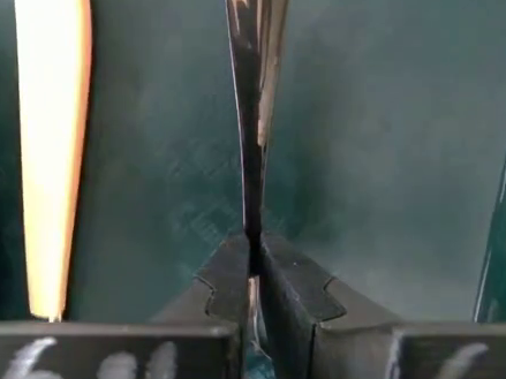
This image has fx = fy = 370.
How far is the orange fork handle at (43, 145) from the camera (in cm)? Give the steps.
Actual size ≈ 1.8 cm
Endpoints: (21, 147), (84, 144)
Size in pixels = √((84 - 21)² + (147 - 144)²) = 63 px
Depth = focal length · actual size / size in pixels = 370 · 1.8 / 63 = 10.6 cm
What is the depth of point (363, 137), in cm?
10.8
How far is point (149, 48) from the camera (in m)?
0.110
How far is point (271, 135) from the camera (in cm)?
11.1
